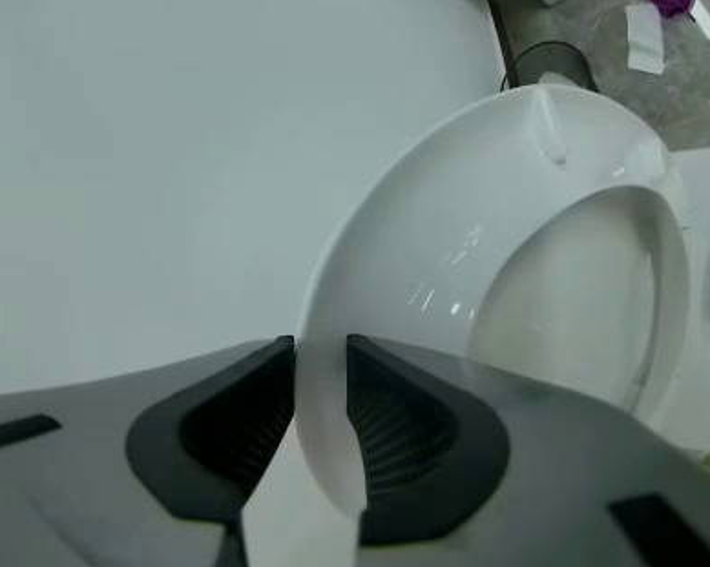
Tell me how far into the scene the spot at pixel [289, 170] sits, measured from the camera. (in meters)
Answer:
The depth is 0.384 meters.
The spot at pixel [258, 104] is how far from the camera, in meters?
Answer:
It's about 0.343 meters away.
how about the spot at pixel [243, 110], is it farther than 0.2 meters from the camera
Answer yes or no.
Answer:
yes
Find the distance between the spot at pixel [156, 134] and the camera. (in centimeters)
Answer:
It's roughly 27.7 centimeters from the lens.
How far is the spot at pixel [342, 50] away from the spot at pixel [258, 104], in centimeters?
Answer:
Around 22.2 centimeters.
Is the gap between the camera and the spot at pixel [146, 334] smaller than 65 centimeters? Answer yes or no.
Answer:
yes
